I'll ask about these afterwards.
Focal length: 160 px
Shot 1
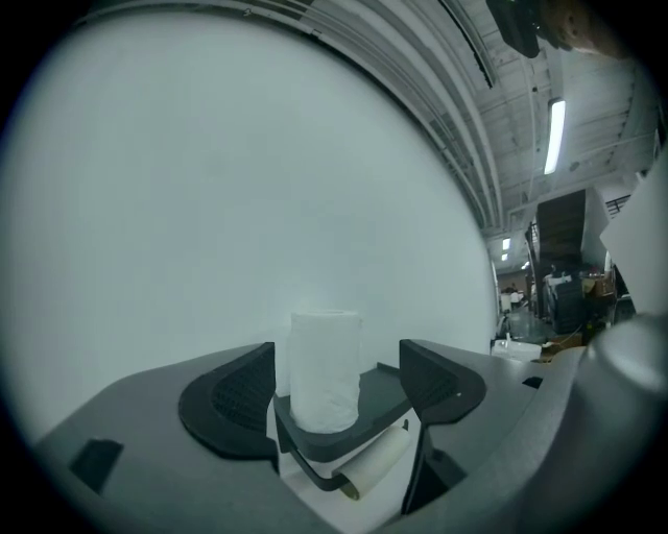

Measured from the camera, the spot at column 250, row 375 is 5 centimeters away.
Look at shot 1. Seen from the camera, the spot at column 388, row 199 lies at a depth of 35 centimeters.
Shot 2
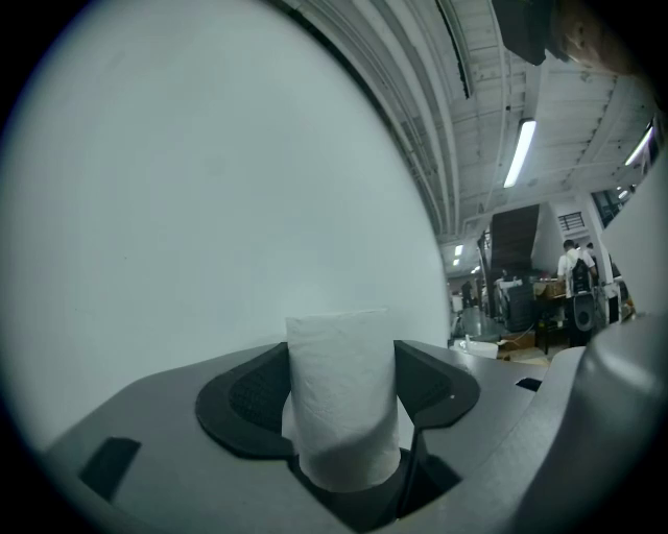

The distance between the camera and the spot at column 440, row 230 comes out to 308 centimeters.
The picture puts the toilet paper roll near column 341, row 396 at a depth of 7 centimeters.
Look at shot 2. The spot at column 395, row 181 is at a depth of 56 centimeters.
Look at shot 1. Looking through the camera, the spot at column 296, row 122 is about 22 centimeters away.
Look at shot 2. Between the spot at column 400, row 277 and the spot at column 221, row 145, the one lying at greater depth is the spot at column 400, row 277.
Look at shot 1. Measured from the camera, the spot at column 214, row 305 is 12 centimeters away.
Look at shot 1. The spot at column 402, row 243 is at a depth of 34 centimeters.
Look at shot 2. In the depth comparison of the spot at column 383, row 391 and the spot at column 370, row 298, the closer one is the spot at column 383, row 391.
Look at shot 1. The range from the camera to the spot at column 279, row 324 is 16 centimeters.
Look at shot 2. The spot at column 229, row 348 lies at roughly 7 centimeters from the camera.
